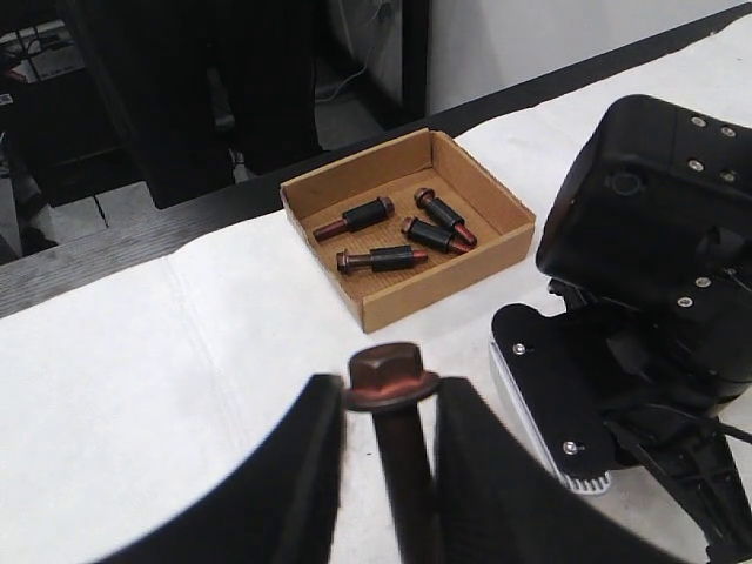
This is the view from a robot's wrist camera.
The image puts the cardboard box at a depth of 17.1 inches.
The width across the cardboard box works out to 6.5 inches.
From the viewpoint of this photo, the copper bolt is 4.6 inches away.
